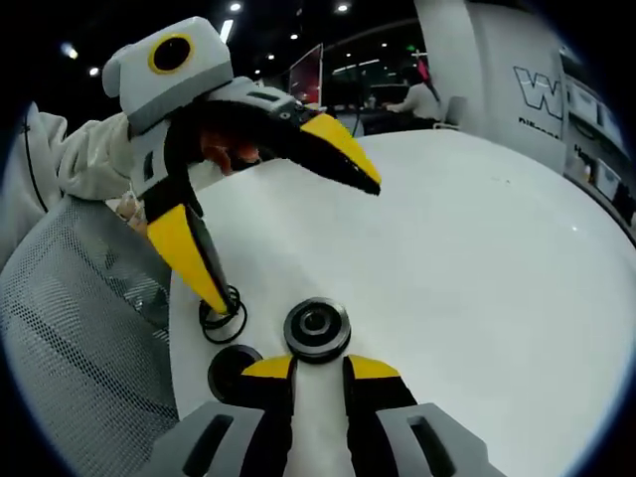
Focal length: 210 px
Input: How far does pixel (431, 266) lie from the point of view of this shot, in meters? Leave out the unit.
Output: 0.168
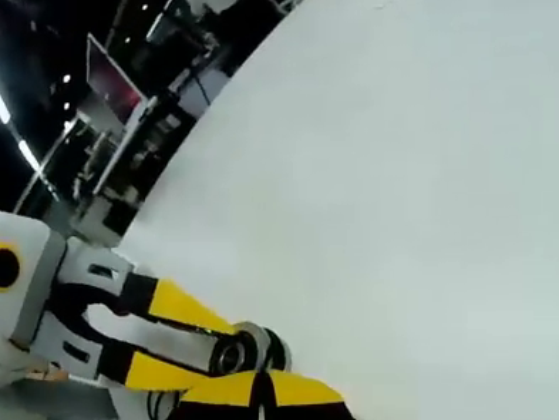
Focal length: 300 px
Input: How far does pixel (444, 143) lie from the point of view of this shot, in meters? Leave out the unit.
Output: 0.147
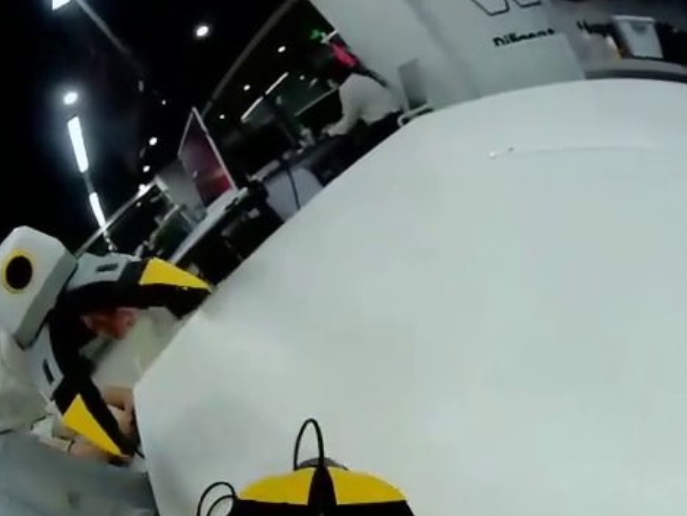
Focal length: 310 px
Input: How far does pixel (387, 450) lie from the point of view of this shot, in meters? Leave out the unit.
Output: 0.144
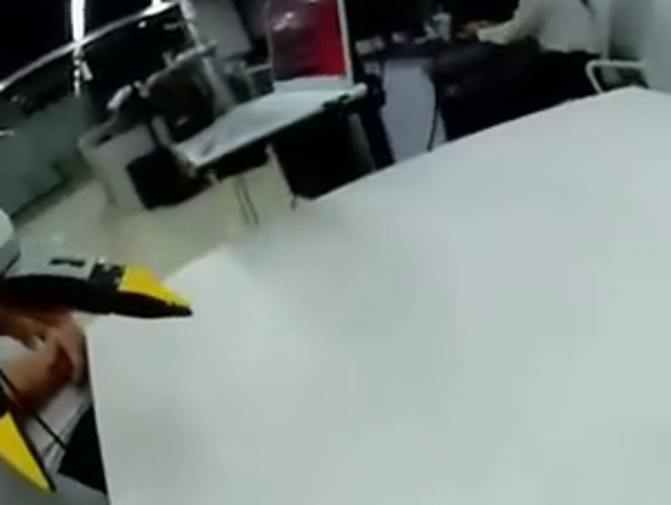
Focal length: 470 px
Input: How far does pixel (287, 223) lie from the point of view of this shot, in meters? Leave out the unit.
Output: 0.580
